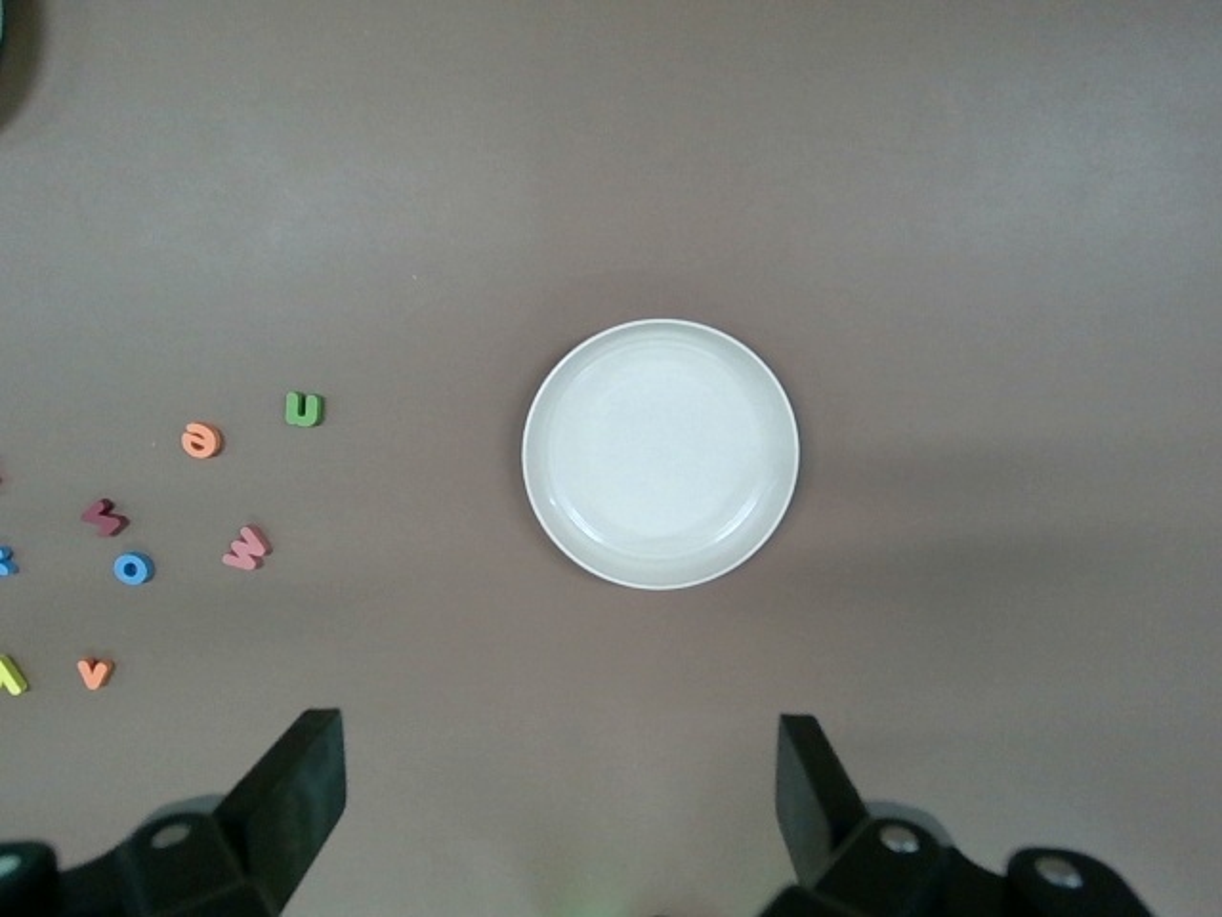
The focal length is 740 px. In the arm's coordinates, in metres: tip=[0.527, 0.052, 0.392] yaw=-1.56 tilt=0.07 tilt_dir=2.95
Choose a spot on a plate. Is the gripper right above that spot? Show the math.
Plate: pixel (659, 440)
Going straight down, the gripper lands at: (603, 445)
Offset right in the image ≈ 0.042 m
Offset up in the image ≈ 0.004 m
Image right, in the arm's axes = (cos(yaw), sin(yaw)) = (cos(-1.56), sin(-1.56)) = (0.011, -1.000)
Image up, in the arm's axes = (-sin(yaw), cos(yaw)) = (1.000, 0.011)
Move = offset right · image right + offset up · image up = 0.042 · (0.011, -1.000) + 0.004 · (1.000, 0.011) = (0.004, -0.042) m
Goal = tip + move = (0.527, 0.052) + (0.004, -0.042) = (0.531, 0.010) m
Length of the move = √(0.004² + (-0.042)²) = 0.042 m
Lined up (within 0.02 m)? 0.042 ≥ 0.02, so no
